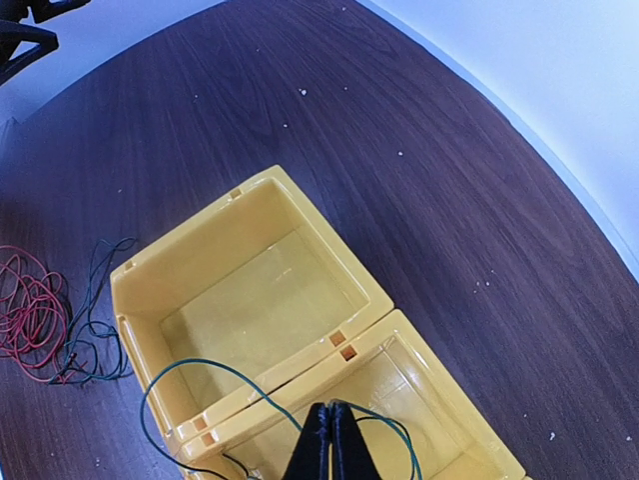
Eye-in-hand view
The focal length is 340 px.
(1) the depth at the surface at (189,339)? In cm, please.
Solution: ~25.2 centimeters
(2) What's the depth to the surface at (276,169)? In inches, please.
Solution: ~8.6 inches
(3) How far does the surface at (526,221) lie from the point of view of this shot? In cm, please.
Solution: ~26.6 centimeters
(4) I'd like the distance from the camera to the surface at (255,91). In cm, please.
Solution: ~37.3 centimeters
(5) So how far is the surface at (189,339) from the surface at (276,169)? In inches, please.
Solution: ~6.0 inches
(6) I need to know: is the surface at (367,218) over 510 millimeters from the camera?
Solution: no
